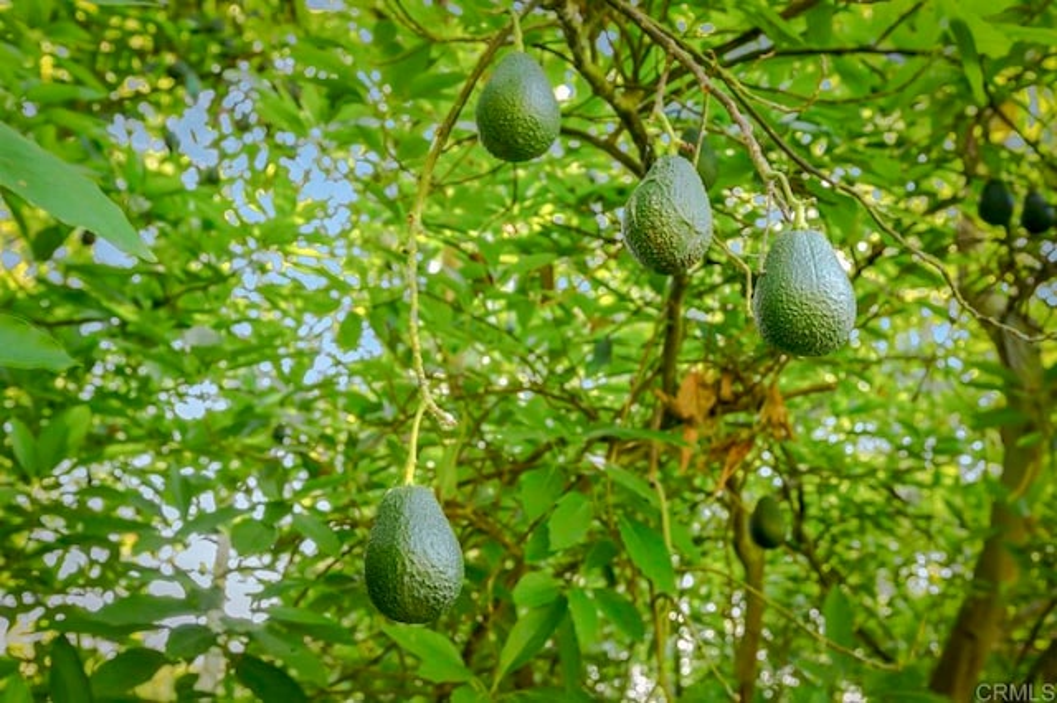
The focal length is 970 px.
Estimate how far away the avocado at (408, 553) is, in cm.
79.1
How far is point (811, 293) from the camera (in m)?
0.790
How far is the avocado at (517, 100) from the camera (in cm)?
94.1
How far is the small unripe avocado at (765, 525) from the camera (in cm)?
198.9
